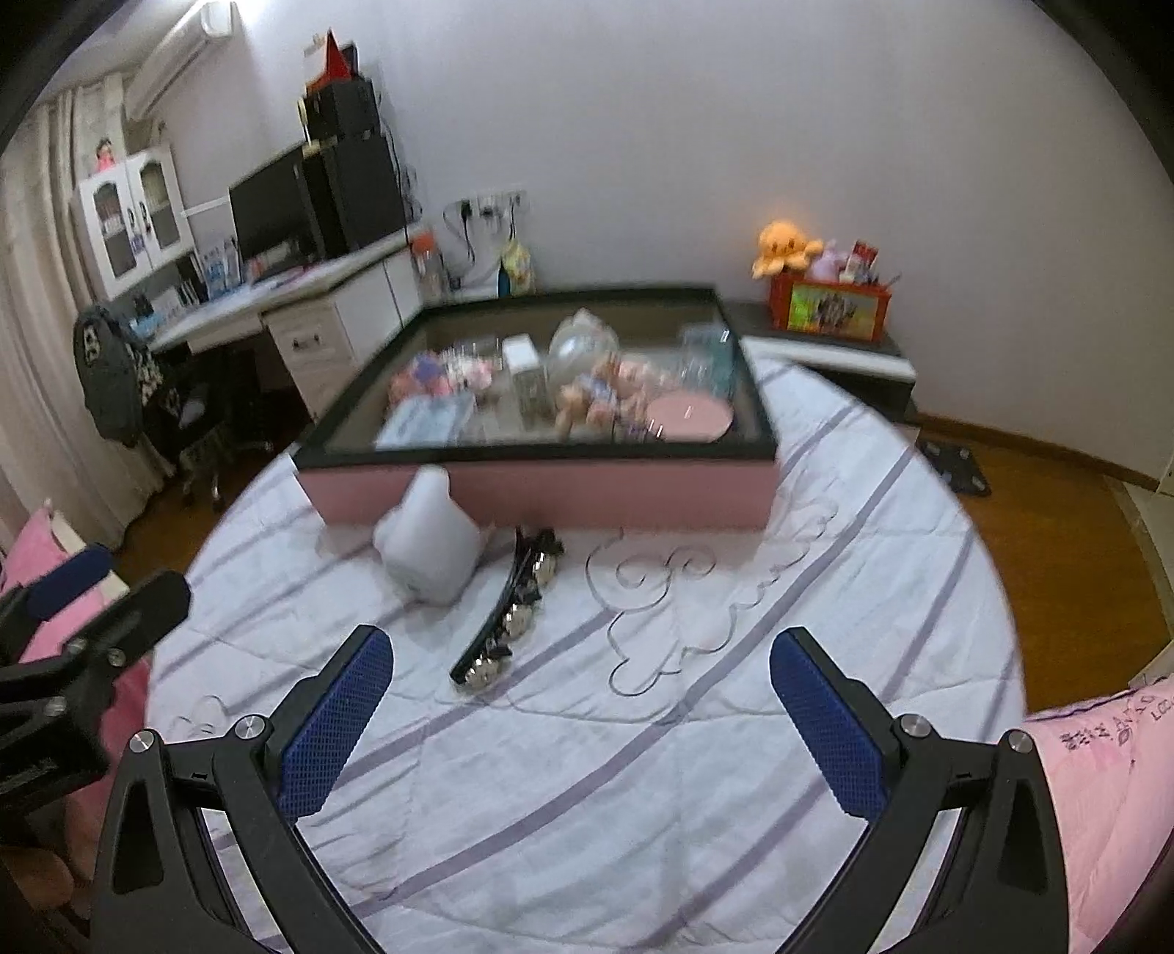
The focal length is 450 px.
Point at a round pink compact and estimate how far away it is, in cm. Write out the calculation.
Location: (679, 415)
Opposite edges: (646, 414), (732, 417)
Apparent span = sqrt((732 - 646)^2 + (417 - 414)^2) = 86 px
True span: about 4.4 cm
Depth = focal length * true span / apparent span = 450 * 4.4 / 86 = 23.0 cm
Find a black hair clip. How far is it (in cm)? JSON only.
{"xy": [536, 555], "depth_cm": 23.1}
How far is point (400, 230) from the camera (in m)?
1.192
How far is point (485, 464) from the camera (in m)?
0.224
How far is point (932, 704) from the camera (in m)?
0.143
